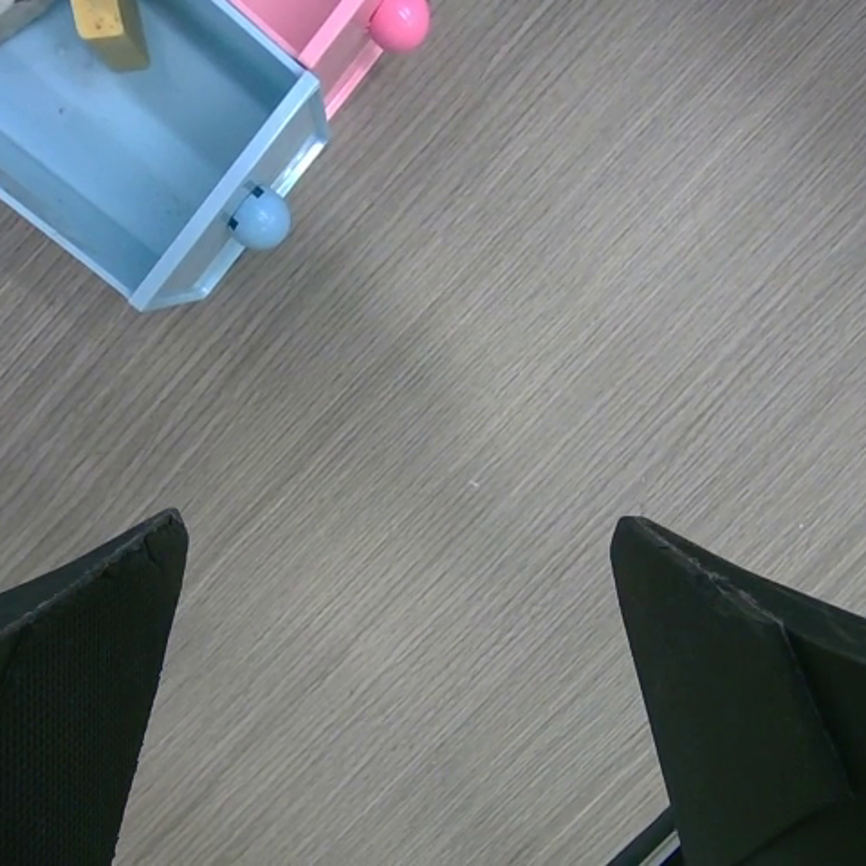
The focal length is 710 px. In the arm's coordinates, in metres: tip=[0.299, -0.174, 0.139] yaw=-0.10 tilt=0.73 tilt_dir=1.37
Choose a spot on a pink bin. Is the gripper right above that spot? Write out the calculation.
Pink bin: pixel (338, 36)
Where the gripper would land: (380, 436)
Error right in the image ~ -0.013 m
Error up in the image ~ 0.114 m
Image right, in the arm's axes = (cos(yaw), sin(yaw)) = (cos(-0.10), sin(-0.10)) = (0.995, -0.100)
Image up, in the arm's axes = (-sin(yaw), cos(yaw)) = (0.100, 0.995)
Move = error right * image right + error up * image up = -0.013 * (0.995, -0.100) + 0.114 * (0.100, 0.995) = (-0.002, 0.115) m
Target = tip + move = (0.299, -0.174) + (-0.002, 0.115) = (0.297, -0.059) m
Distance to move = sqrt((-0.002)**2 + 0.115**2) = 0.115 m
Lined up (within 0.02 m)? 0.115 >= 0.02, so no
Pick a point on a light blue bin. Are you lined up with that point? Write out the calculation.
Light blue bin: pixel (138, 170)
Where the gripper would land: (380, 436)
Error right in the image ~ -0.082 m
Error up in the image ~ 0.094 m
Image right, in the arm's axes = (cos(yaw), sin(yaw)) = (cos(-0.10), sin(-0.10)) = (0.995, -0.100)
Image up, in the arm's axes = (-sin(yaw), cos(yaw)) = (0.100, 0.995)
Move = error right * image right + error up * image up = -0.082 * (0.995, -0.100) + 0.094 * (0.100, 0.995) = (-0.072, 0.102) m
Target = tip + move = (0.299, -0.174) + (-0.072, 0.102) = (0.227, -0.072) m
Distance to move = sqrt((-0.072)**2 + 0.102**2) = 0.125 m
Lined up (within 0.02 m)? 0.125 >= 0.02, so no
